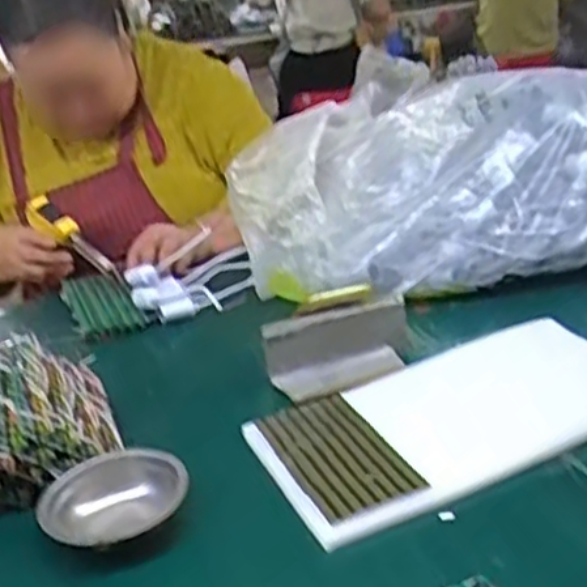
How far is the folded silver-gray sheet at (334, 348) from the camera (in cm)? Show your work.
Edges: (266, 365), (406, 334)
Physical size ≈ 16.2 cm
Size in the image = √((406 − 266)² + (365 − 334)²) = 143 px
Focal length ≈ 820 px
Depth = focal length × physical size ÷ size in the image = 820 × 16.2 ÷ 143 = 92.9 cm
